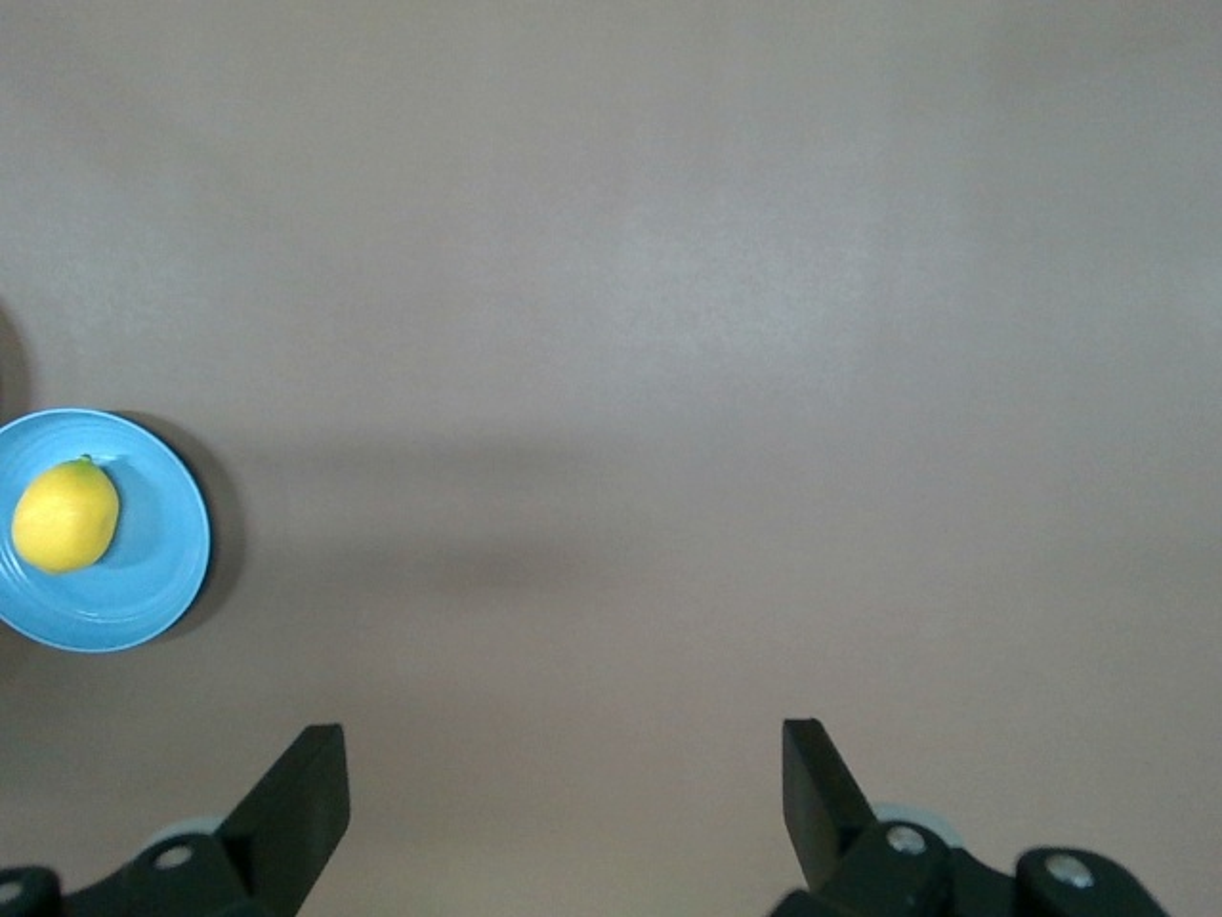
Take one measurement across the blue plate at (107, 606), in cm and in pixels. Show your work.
Actual size: about 19.3 cm
Edge pixels: (105, 413), (105, 650)
Size in the image = 650 - 413 = 237 px
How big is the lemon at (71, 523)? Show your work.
Actual size: about 7.0 cm
Edge pixels: (32, 484), (102, 554)
Size in the image = sqrt((102 - 32)^2 + (554 - 484)^2) = 99 px
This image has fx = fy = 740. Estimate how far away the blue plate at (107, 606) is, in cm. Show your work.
Depth = focal length * actual size / size in the image = 740 * 19.3 / 237 = 60.3 cm
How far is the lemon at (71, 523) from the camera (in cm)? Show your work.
Depth = focal length * actual size / size in the image = 740 * 7.0 / 99 = 52.3 cm
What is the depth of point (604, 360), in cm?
59.2
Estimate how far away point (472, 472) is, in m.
0.60
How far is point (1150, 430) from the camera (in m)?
0.60
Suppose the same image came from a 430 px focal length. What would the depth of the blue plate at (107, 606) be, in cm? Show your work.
Depth = focal length * actual size / size in the image = 430 * 19.3 / 237 = 35.0 cm
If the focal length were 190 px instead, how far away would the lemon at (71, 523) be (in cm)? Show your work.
Depth = focal length * actual size / size in the image = 190 * 7.0 / 99 = 13.4 cm
